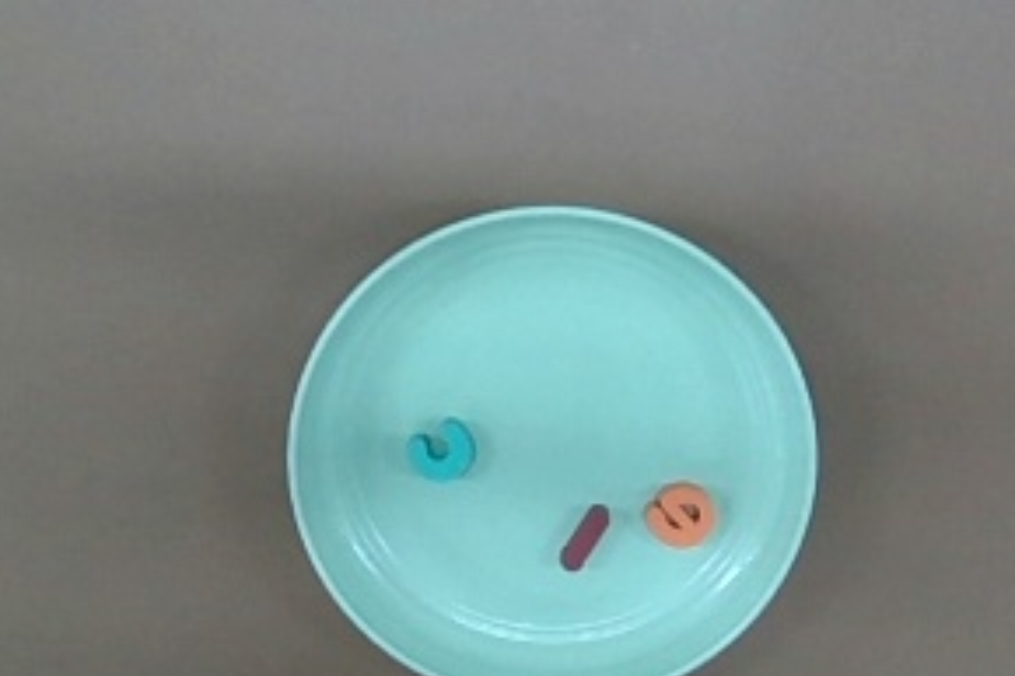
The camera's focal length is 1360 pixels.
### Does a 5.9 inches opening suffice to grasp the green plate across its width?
no

